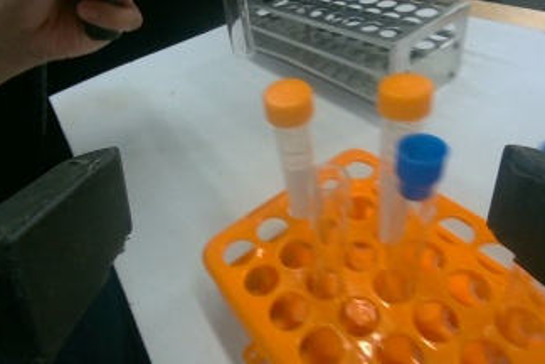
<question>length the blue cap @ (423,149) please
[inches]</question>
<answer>0.9</answer>
